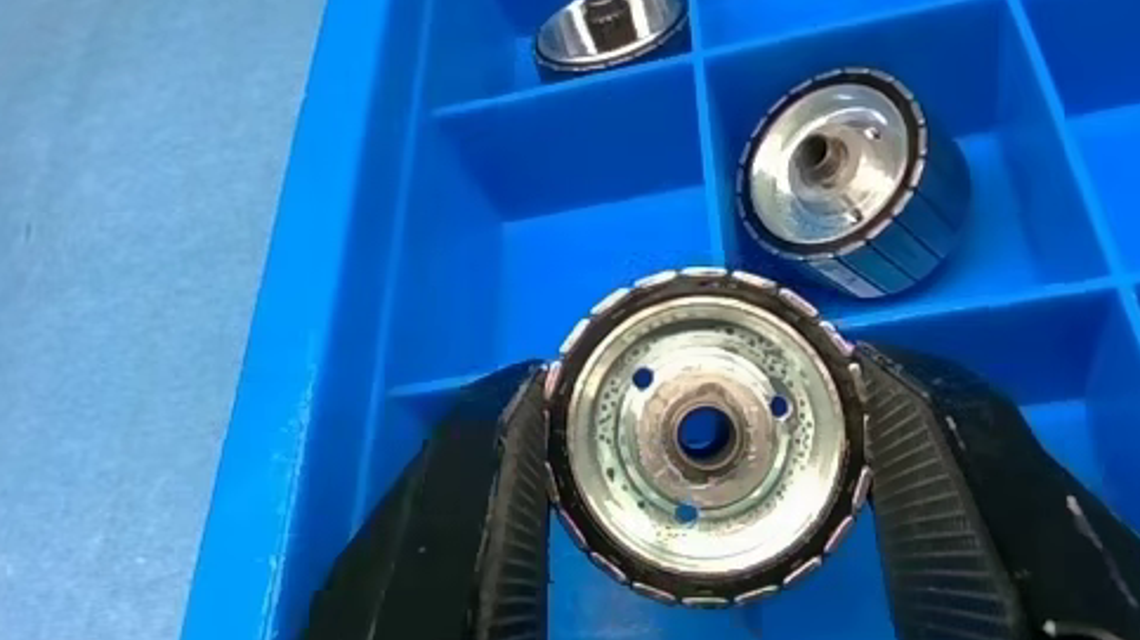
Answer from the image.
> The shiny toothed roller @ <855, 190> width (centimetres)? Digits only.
3.8
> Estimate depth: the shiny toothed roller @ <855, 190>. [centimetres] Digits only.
14.6
